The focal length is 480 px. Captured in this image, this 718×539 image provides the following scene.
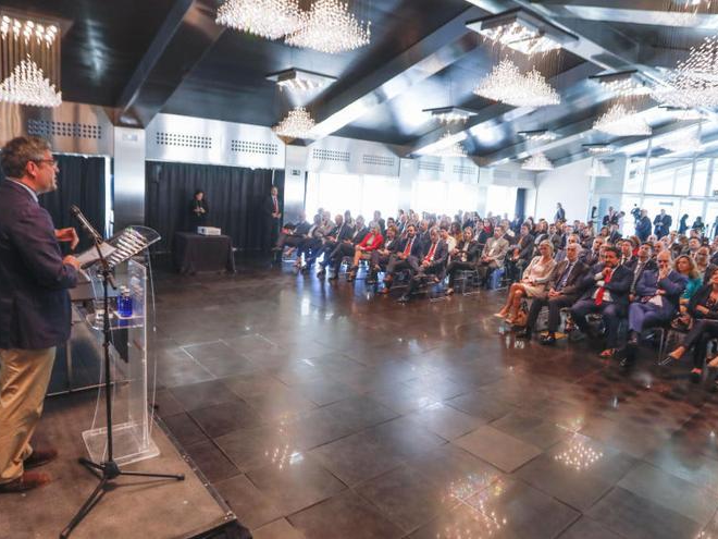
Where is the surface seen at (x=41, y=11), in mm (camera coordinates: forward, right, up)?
(4687, -3224, 2620)

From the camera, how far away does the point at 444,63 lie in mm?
7020

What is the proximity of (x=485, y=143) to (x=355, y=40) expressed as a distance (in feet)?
33.9

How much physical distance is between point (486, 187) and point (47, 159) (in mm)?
16027

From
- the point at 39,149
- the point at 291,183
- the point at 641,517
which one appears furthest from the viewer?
the point at 291,183

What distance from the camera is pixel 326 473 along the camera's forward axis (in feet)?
8.72

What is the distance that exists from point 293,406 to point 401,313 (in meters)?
3.15

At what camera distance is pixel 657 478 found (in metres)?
2.90

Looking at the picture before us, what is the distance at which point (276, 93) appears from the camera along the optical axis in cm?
848

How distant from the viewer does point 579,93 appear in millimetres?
10099

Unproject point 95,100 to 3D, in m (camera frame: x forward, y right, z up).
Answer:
(7.88, -4.48, 2.86)

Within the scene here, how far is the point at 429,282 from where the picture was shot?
7.59 m

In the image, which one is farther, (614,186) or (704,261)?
(614,186)

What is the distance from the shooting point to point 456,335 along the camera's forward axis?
216 inches

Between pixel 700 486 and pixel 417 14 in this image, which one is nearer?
pixel 700 486

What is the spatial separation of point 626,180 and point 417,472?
1592 centimetres

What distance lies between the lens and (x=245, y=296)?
6629 mm

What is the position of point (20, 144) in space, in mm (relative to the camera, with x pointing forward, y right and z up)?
(1986, -1464, 540)

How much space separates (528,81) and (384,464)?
5.00 metres

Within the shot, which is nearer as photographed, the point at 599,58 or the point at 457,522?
the point at 457,522

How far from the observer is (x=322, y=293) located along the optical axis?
23.6 feet

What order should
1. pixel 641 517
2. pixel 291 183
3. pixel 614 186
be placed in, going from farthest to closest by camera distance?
1. pixel 614 186
2. pixel 291 183
3. pixel 641 517

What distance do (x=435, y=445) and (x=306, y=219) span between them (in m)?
8.91
